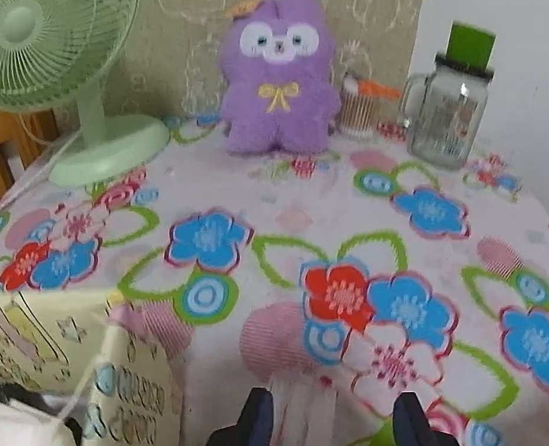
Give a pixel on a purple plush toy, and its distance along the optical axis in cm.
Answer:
(276, 76), 38.8 cm

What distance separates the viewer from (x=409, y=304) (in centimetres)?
25.1

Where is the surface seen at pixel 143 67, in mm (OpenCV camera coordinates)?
(-200, -241, 491)

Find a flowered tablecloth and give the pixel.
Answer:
(445, 259)

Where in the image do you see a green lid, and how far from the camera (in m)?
(471, 47), 0.333 m

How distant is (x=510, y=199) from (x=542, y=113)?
26.2cm

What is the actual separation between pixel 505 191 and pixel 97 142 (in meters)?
0.521

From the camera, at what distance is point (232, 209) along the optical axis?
34.1 centimetres

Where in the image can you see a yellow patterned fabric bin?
(1, 330)

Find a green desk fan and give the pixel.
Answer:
[48, 40]

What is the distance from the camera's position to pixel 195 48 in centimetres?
47.9

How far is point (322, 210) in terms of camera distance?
0.341m

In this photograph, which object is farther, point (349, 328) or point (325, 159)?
point (325, 159)

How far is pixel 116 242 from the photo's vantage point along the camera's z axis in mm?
309

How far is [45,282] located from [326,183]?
0.951 ft

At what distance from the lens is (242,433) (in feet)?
0.250

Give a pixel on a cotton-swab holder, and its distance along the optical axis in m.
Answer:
[359, 108], 0.447 m

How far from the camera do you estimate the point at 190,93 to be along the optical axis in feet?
1.711

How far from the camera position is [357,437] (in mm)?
174

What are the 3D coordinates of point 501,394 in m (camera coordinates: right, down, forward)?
(0.151, 0.109, 0.188)

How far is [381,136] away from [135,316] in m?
0.432

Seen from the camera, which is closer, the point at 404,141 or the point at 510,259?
the point at 510,259

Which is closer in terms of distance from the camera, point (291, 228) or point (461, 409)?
point (461, 409)
